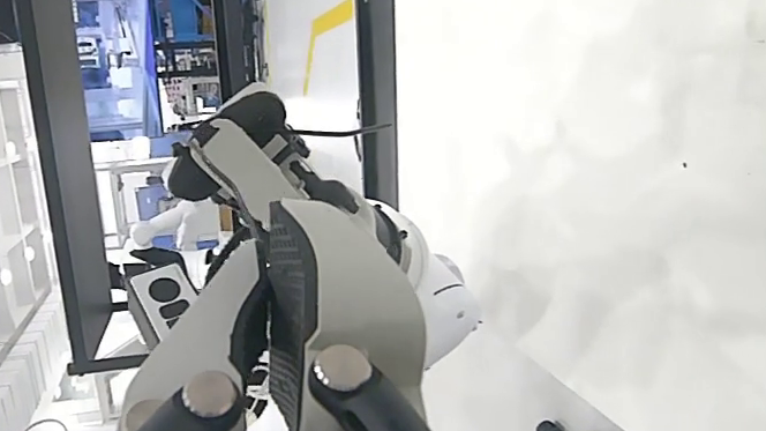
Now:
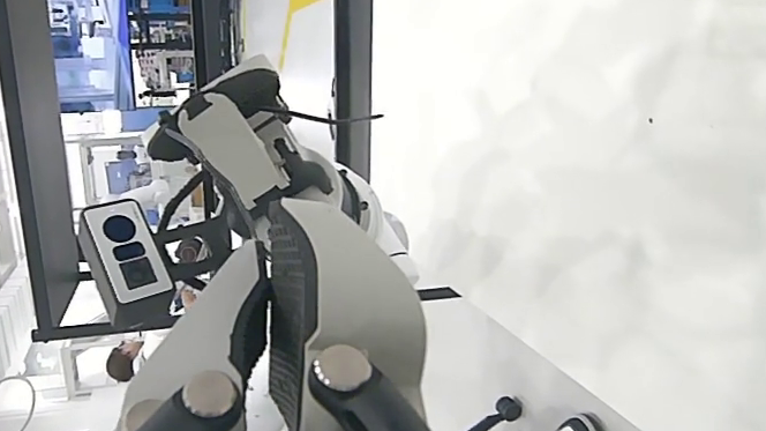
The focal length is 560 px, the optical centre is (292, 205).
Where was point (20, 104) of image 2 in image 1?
[51, 135]
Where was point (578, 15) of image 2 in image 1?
[605, 56]
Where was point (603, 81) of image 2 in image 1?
[634, 123]
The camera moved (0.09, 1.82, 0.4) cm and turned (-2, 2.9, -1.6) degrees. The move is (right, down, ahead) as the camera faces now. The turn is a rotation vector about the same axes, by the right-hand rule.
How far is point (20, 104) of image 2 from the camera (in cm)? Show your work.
Same point in image 1: (51, 135)
Lens distortion: small
With the camera's turn undone = (51, 135) rotated by (2, -2.9, 1.6) degrees = (18, 106)
Shift in x = 18 - 20 = -2 px, too small to triangulate
Estimated depth ~ 85.7 cm
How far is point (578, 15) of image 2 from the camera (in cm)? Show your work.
Same point in image 1: (605, 56)
Lens distortion: too large to triangulate
Estimated depth ~ 31.2 cm
